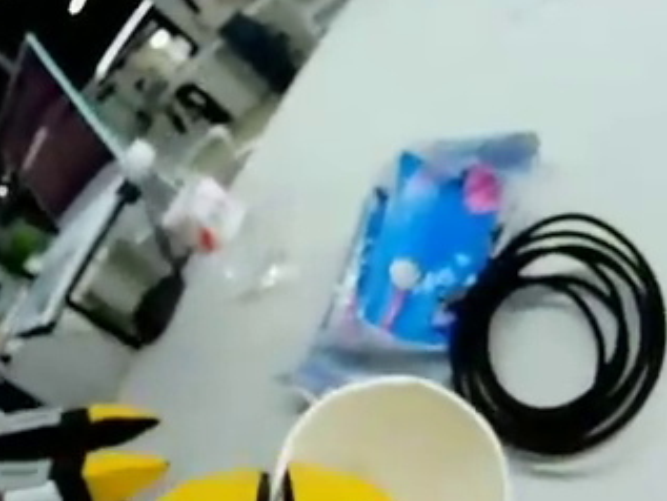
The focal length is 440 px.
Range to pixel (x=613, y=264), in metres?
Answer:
About 0.184 m.
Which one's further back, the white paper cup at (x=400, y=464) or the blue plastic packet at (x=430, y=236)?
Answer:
The blue plastic packet.
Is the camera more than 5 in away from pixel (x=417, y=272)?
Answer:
Yes.
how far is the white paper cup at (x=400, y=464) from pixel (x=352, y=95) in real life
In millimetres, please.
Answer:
About 541 mm.
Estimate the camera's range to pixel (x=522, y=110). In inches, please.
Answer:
About 12.8 in.
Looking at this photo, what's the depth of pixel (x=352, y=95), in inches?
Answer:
About 23.0 in.
